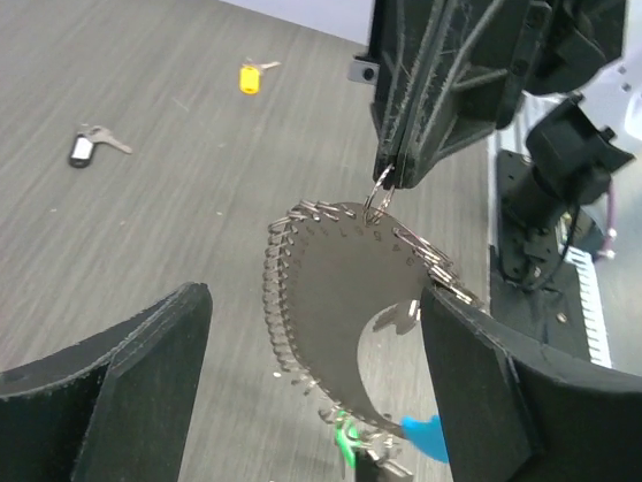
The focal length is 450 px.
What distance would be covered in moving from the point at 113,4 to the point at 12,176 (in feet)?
1.047

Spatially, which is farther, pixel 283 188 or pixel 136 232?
pixel 283 188

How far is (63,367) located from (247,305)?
32.8 cm

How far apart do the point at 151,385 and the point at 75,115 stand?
0.484m

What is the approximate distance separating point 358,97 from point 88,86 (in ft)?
1.084

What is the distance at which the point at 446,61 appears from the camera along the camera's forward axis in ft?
0.454

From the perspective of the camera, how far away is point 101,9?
0.601 metres

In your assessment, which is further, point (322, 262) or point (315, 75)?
point (315, 75)

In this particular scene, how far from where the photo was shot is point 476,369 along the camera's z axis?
0.323ft

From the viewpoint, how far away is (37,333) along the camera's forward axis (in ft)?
1.177

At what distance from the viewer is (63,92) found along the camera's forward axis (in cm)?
50.5

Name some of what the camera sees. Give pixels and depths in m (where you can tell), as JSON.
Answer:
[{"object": "yellow-headed key", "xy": [250, 77], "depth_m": 0.573}, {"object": "keyring", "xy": [330, 306]}, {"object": "blue tag", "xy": [429, 437]}]

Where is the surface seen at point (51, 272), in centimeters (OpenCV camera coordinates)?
(-23.3, 2.7, 38.8)

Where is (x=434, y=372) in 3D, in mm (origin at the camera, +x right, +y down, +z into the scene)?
(34, 39, 134)

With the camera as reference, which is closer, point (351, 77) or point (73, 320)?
point (351, 77)

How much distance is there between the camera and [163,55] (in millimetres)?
573

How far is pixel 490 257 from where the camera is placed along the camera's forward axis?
1.618ft

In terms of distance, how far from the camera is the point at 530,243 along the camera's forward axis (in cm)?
49.9
